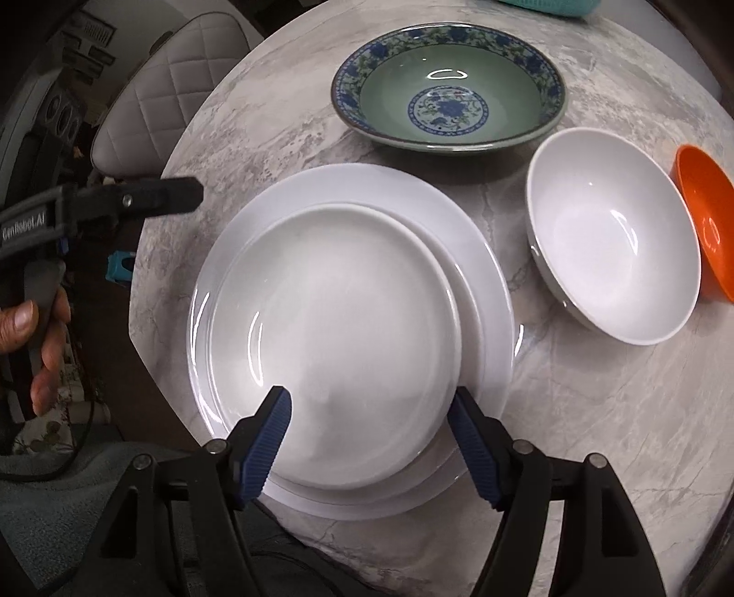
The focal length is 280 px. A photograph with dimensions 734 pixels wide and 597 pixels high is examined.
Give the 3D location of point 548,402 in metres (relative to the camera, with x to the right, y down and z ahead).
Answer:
(0.097, 0.046, 0.124)

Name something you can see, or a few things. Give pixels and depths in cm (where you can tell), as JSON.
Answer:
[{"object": "white bowl", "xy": [615, 239]}, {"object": "orange bowl", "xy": [707, 220]}, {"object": "large plate", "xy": [486, 256], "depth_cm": 12.4}]

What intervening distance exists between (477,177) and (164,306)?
306 millimetres

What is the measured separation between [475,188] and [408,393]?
4.87 inches

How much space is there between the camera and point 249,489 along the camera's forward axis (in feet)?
0.216

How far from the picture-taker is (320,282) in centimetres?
15.5

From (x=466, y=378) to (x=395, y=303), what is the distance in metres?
0.050

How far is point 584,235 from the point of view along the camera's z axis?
0.124m

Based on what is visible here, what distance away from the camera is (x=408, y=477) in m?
0.124

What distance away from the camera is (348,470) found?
0.129 m

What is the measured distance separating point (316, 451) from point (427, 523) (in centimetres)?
8.4

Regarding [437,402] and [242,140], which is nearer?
[437,402]

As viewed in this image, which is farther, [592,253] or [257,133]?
[257,133]

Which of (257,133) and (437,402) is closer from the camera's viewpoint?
(437,402)

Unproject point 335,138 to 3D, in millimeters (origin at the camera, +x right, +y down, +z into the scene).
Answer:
(-25, -138, 186)

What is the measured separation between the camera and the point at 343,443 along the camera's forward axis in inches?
5.49

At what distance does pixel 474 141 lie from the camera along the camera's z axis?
0.150 meters

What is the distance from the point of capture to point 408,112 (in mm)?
168
